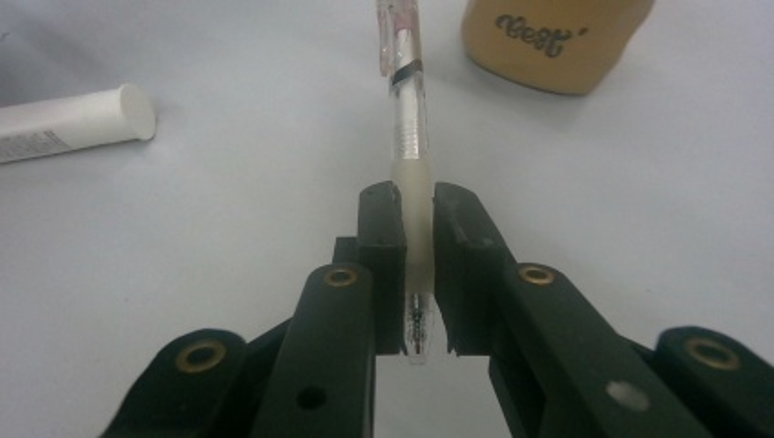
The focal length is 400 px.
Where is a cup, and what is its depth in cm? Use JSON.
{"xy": [552, 41], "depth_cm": 17.2}
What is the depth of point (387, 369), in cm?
14.3
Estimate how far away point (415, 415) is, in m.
0.136
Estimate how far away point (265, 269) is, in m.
0.164
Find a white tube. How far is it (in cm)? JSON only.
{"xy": [66, 123], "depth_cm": 18.1}
